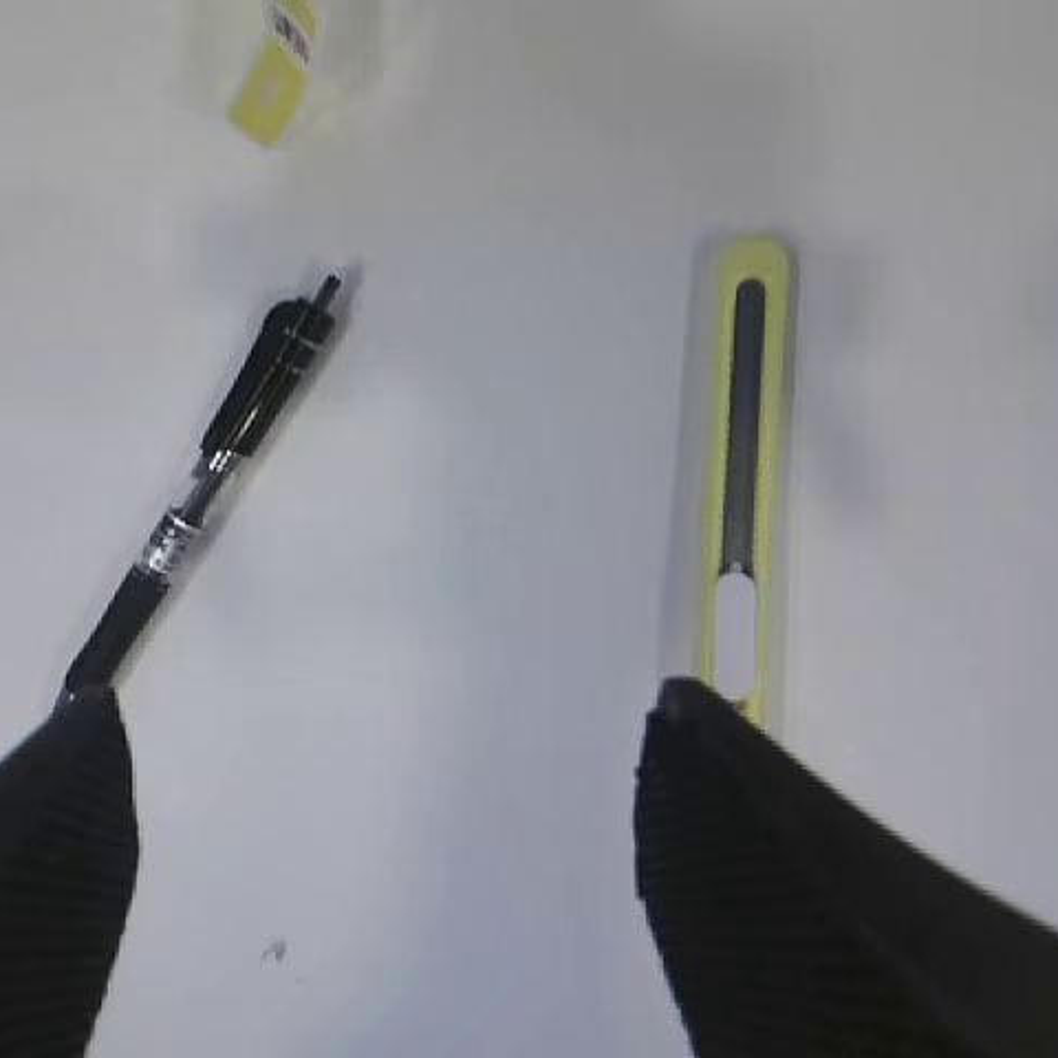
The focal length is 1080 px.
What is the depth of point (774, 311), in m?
0.245
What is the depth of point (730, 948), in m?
0.093
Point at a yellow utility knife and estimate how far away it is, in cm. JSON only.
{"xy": [752, 265], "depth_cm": 24.5}
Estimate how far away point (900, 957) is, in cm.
6.8
